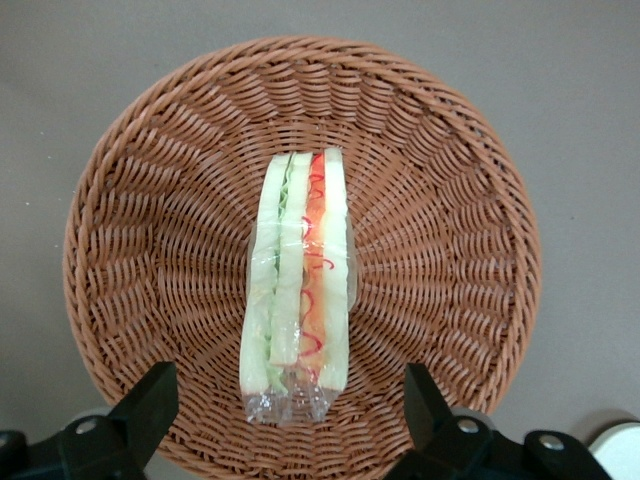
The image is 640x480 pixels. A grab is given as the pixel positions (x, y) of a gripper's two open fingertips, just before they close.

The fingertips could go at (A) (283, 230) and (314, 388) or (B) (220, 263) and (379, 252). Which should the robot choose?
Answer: B

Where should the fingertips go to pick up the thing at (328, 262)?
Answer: [[225, 267], [374, 260]]

